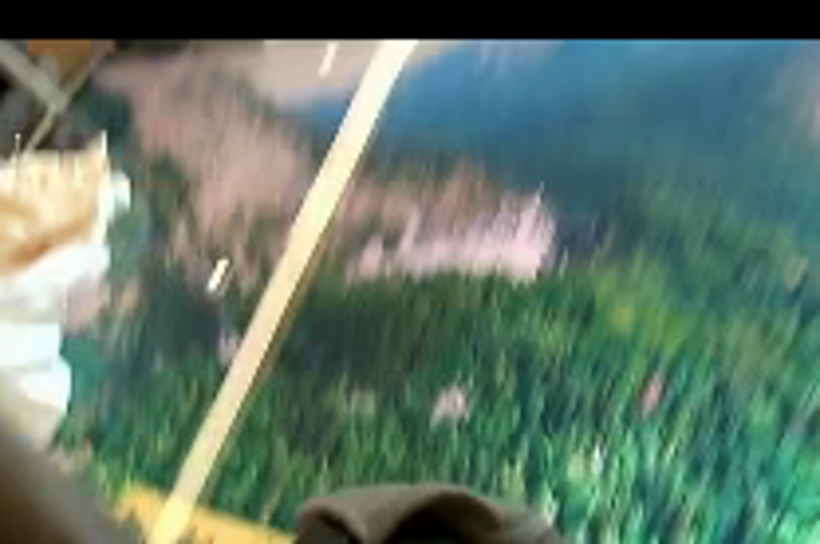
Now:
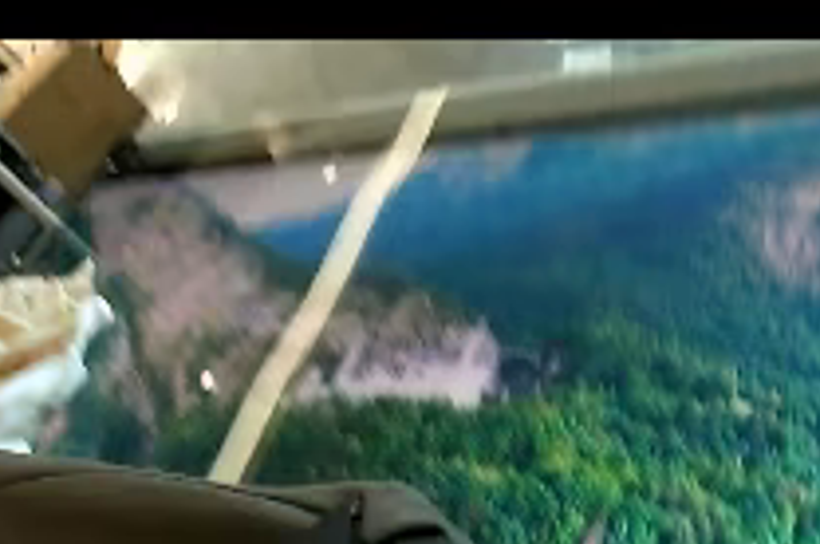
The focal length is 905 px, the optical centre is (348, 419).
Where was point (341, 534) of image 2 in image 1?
on the gripper
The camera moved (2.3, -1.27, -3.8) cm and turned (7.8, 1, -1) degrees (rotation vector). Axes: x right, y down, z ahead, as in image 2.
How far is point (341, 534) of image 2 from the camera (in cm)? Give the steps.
Match in image 1: it moves with the camera, so can't triangulate
Depth by eye: about 14.6 cm
